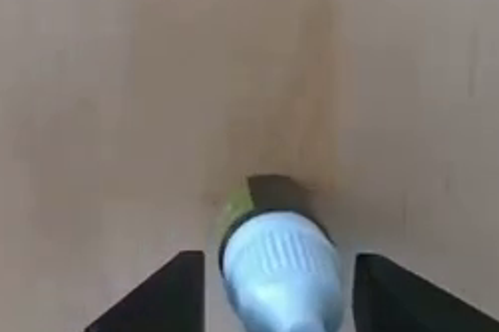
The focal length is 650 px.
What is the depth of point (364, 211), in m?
0.135
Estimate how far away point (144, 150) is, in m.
0.129
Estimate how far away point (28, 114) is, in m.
0.126
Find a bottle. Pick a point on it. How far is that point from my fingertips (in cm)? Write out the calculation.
Where the fingertips would meet: at (291, 288), depth ≈ 11.0 cm
Bottle: at (277, 251), depth ≈ 10.3 cm
Ahead = object depth - fingertip depth = 10.3 - 11.0 = -0.7 cm
Right of the fingertips ≈ -0.3 cm
Down from the fingertips ≈ -0.7 cm
Total distance = √(ahead² + right² + down²) = √((-0.7)² + (-0.3)² + (-0.7)²) = 1.0 cm
